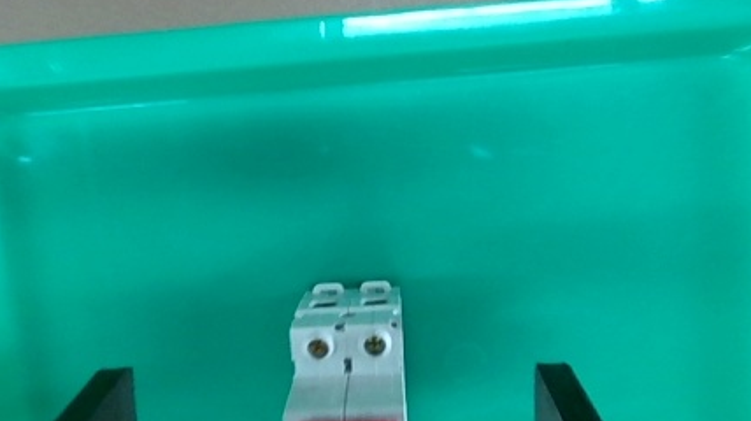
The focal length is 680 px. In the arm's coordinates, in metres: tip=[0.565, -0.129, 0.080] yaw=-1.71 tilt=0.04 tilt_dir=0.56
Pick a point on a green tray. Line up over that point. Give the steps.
Green tray: at (615, 185)
Where the gripper would land: (354, 270)
Offset right in the image: about 0.097 m
Offset up in the image: about 0.031 m
Image right, in the arm's axes = (cos(yaw), sin(yaw)) = (cos(-1.71), sin(-1.71)) = (-0.139, -0.990)
Image up, in the arm's axes = (-sin(yaw), cos(yaw)) = (0.990, -0.139)
Move = offset right * image right + offset up * image up = 0.097 * (-0.139, -0.990) + 0.031 * (0.990, -0.139) = (0.017, -0.100) m
New position = tip + move = (0.565, -0.129) + (0.017, -0.100) = (0.582, -0.229) m
Distance to move = sqrt(0.017^2 + (-0.100)^2) = 0.101 m
Lined up before moving (within 0.02 m)? 0.101 >= 0.02, so no
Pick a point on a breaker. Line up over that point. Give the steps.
Breaker: at (346, 407)
Where the gripper would land: (354, 270)
Offset right in the image: about 0.000 m
Offset up in the image: about -0.024 m
Image right, in the arm's axes = (cos(yaw), sin(yaw)) = (cos(-1.71), sin(-1.71)) = (-0.139, -0.990)
Image up, in the arm's axes = (-sin(yaw), cos(yaw)) = (0.990, -0.139)
Move = offset right * image right + offset up * image up = 0.000 * (-0.139, -0.990) + (-0.024) * (0.990, -0.139) = (-0.024, 0.003) m
New position = tip + move = (0.565, -0.129) + (-0.024, 0.003) = (0.541, -0.126) m
Distance to move = sqrt((-0.024)^2 + 0.003^2) = 0.024 m
Lined up before moving (within 0.02 m)? 0.024 >= 0.02, so no
